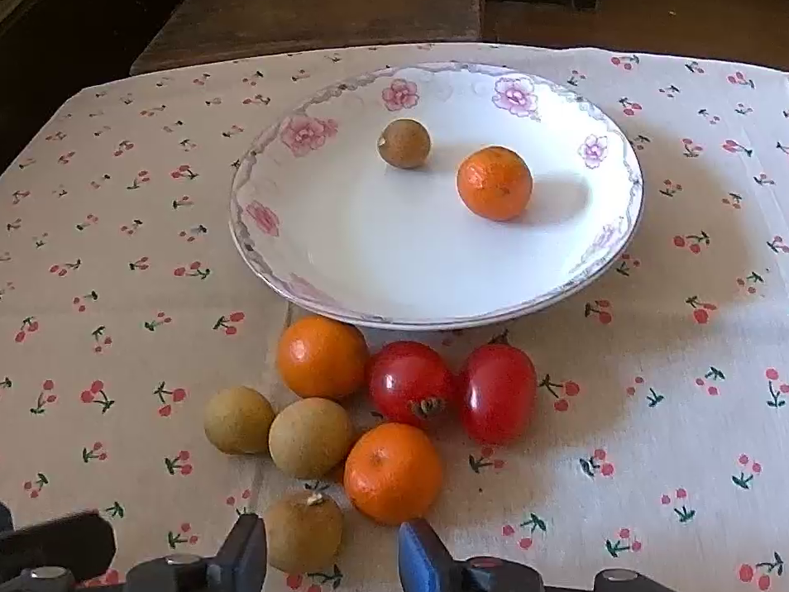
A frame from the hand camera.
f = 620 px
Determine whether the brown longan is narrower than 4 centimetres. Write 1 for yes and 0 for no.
1
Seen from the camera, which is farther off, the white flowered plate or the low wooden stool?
My answer is the low wooden stool.
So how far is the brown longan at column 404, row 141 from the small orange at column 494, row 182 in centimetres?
I'd say 5.6 centimetres.
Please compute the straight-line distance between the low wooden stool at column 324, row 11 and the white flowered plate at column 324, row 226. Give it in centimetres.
Close to 25.8 centimetres.
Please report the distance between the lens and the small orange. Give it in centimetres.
I'd say 24.9 centimetres.
